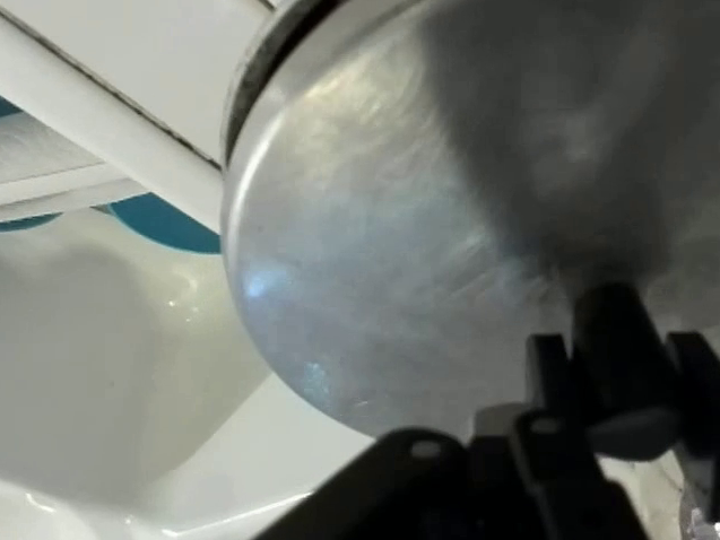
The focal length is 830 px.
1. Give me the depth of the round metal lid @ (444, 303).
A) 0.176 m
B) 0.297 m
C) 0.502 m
A
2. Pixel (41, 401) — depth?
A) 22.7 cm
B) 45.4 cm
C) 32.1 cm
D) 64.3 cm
D
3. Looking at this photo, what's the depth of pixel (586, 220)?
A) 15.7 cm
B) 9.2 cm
A
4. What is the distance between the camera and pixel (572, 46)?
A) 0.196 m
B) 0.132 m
B
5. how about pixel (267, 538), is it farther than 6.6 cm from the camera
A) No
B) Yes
B
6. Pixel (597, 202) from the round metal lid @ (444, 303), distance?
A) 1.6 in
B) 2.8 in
A
